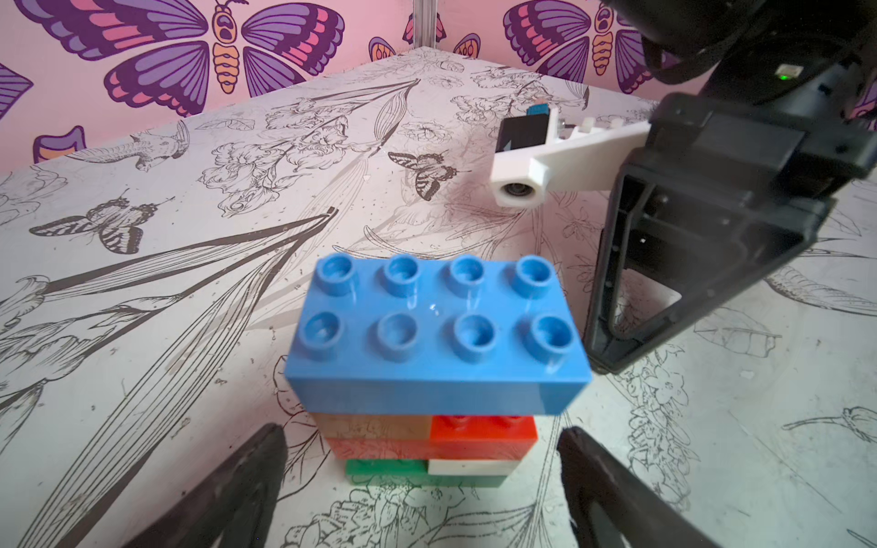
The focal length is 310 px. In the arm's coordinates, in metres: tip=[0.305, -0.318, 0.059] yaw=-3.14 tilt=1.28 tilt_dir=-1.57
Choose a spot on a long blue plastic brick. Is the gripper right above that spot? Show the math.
Long blue plastic brick: pixel (421, 337)
Going straight down, the gripper lands at: (425, 443)
Gap right in the picture ≈ -0.001 m
Gap up in the picture ≈ 0.006 m
Picture right, in the arm's axes = (cos(yaw), sin(yaw)) = (cos(-3.14), sin(-3.14)) = (-1.000, -0.002)
Picture up, in the arm's axes = (-sin(yaw), cos(yaw)) = (0.002, -1.000)
Move = gap right × picture right + gap up × picture up = -0.001 × (-1.000, -0.002) + 0.006 × (0.002, -1.000) = (0.001, -0.006) m
Goal = tip + move = (0.305, -0.318) + (0.001, -0.006) = (0.306, -0.324) m
Length of the move = √(0.001² + (-0.006)²) = 0.006 m
Lined up (within 0.02 m)? 0.006 < 0.02, so yes
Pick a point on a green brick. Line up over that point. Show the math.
Green brick: pixel (370, 471)
Going straight down, the gripper lands at: (425, 443)
Gap right in the picture ≈ -0.021 m
Gap up in the picture ≈ 0.003 m
Picture right, in the arm's axes = (cos(yaw), sin(yaw)) = (cos(-3.14), sin(-3.14)) = (-1.000, -0.002)
Picture up, in the arm's axes = (-sin(yaw), cos(yaw)) = (0.002, -1.000)
Move = gap right × picture right + gap up × picture up = -0.021 × (-1.000, -0.002) + 0.003 × (0.002, -1.000) = (0.021, -0.003) m
Goal = tip + move = (0.305, -0.318) + (0.021, -0.003) = (0.326, -0.321) m
Length of the move = √(0.021² + (-0.003)²) = 0.021 m
Lined up already (within 0.02 m)? 0.021 ≥ 0.02, so no
